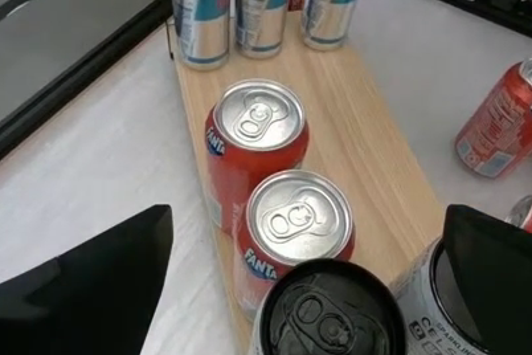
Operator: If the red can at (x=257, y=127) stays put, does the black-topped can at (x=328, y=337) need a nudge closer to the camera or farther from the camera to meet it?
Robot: farther
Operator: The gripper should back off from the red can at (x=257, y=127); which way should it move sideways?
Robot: right
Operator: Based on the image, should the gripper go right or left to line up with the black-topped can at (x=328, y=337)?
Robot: right
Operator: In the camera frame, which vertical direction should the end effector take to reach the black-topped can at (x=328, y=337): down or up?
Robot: down
